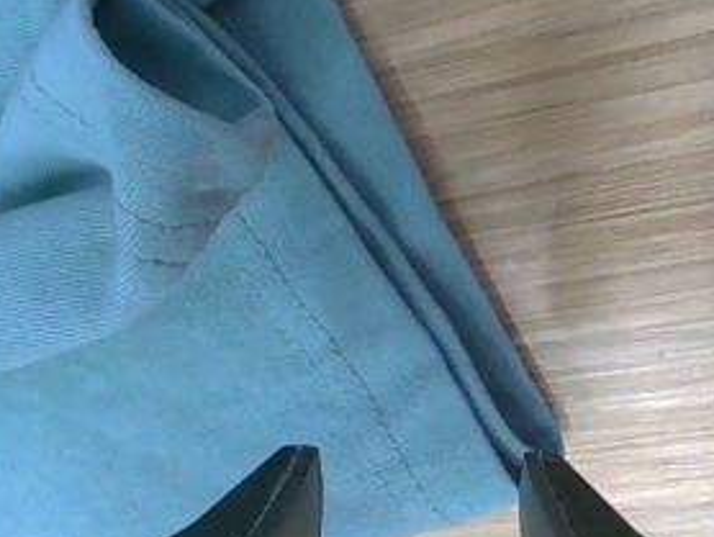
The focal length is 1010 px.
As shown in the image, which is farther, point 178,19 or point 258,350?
point 258,350

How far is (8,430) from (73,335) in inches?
2.31

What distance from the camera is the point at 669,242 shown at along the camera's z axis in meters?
0.156

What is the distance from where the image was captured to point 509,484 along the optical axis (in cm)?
17.5

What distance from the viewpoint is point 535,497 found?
121 millimetres

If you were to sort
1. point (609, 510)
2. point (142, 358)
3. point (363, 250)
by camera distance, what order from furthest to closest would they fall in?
point (142, 358) → point (363, 250) → point (609, 510)

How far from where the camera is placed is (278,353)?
17.8 cm

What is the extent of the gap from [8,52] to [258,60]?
39 millimetres

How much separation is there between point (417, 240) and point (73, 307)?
2.15 inches

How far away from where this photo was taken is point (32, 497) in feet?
0.700

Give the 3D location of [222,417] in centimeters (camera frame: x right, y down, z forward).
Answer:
(-2.5, 2.8, 18.9)

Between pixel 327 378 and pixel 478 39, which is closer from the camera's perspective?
pixel 478 39

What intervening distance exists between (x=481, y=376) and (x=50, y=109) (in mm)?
82

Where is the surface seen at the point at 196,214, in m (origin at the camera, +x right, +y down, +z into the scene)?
(-0.020, -0.007, 0.132)

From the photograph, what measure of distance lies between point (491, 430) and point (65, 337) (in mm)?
71

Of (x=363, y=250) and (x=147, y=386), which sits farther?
(x=147, y=386)

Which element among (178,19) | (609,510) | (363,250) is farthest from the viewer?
(363,250)

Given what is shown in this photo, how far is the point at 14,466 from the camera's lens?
210 mm

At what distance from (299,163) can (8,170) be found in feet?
0.148

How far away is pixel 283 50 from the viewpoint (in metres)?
0.155

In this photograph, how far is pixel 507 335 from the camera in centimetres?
17.0

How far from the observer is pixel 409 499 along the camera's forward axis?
180 millimetres

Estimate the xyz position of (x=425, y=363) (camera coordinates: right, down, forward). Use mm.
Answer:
(12, 16, 170)
